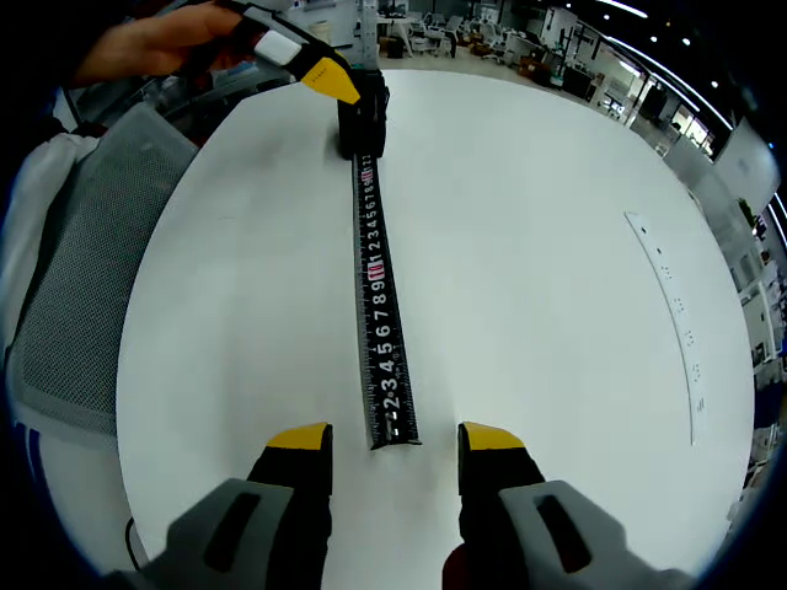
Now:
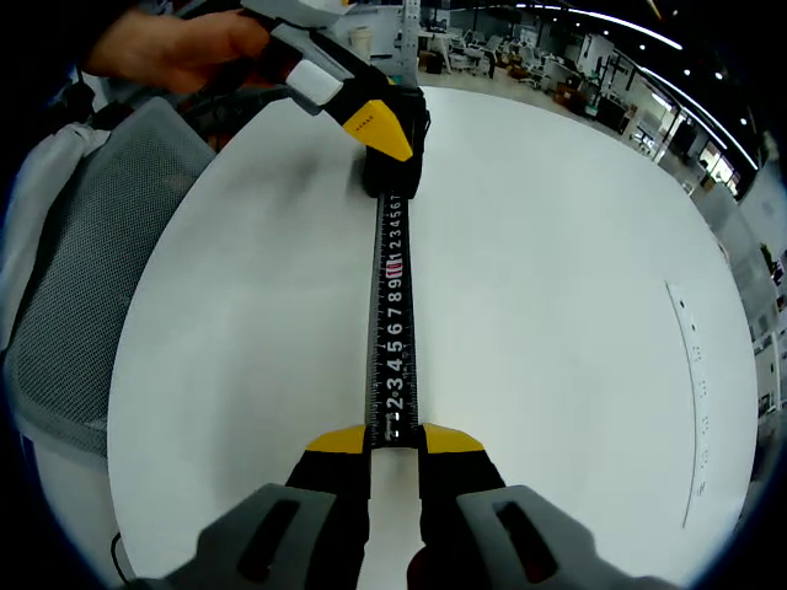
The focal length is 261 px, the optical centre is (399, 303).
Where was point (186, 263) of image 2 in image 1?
[181, 242]
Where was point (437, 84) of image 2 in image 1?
[398, 67]
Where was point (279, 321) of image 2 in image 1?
[272, 271]
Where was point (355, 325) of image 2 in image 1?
[338, 264]
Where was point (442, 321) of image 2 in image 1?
[412, 254]
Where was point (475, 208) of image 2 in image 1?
[436, 167]
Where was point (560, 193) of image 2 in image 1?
[516, 151]
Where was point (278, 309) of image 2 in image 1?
[270, 261]
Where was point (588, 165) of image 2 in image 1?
[546, 127]
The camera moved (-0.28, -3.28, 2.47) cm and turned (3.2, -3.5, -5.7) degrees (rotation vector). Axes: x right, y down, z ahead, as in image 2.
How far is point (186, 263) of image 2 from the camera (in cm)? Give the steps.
In image 1: (181, 242)
Lens distortion: too large to triangulate
Estimated depth ≈ 17.2 cm
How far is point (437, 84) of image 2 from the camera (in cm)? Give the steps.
In image 1: (398, 67)
Lens distortion: too large to triangulate
Estimated depth ≈ 241.1 cm
